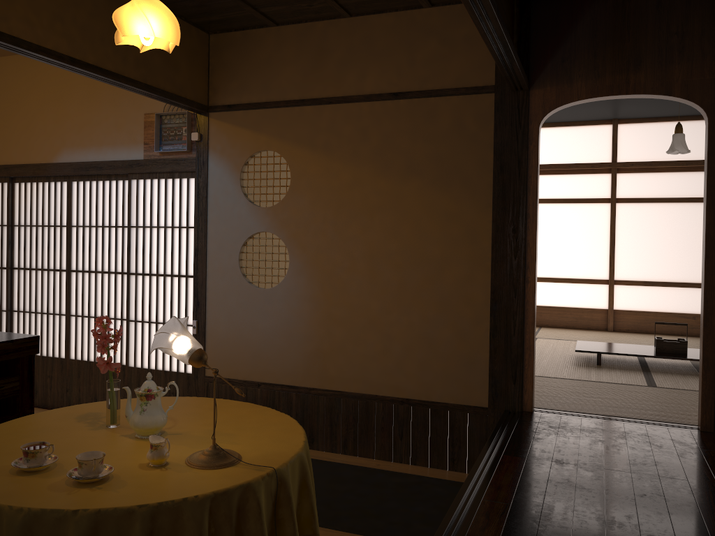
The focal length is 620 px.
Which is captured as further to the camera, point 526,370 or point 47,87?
point 47,87

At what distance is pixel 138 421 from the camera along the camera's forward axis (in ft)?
7.89

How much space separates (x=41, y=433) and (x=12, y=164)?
12.3ft

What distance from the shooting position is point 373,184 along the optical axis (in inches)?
166

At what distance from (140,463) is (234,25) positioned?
3352 millimetres

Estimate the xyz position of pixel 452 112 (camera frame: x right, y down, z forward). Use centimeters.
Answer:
(62, -90, 402)

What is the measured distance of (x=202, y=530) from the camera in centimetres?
188

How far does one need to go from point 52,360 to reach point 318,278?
105 inches

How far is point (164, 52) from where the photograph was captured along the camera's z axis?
421cm

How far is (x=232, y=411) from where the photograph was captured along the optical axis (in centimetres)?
284

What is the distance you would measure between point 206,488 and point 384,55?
3116mm

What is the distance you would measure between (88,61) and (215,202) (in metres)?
1.40

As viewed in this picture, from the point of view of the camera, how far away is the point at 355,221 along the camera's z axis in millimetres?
4268

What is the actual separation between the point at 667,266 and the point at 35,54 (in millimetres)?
10864

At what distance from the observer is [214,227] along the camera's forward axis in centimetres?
468

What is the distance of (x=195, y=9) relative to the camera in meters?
4.22

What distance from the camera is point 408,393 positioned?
163 inches

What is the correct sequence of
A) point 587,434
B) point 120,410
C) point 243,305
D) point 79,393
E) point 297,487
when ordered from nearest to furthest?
1. point 297,487
2. point 120,410
3. point 587,434
4. point 243,305
5. point 79,393

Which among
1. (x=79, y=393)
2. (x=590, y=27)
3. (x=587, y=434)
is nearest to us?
(x=587, y=434)

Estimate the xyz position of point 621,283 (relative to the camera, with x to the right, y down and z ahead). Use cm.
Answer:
(322, 41, 755)

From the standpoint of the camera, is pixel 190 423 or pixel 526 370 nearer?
pixel 190 423

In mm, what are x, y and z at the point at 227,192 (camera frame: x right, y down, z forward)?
(-971, -433, 4638)

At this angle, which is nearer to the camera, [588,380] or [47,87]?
[588,380]
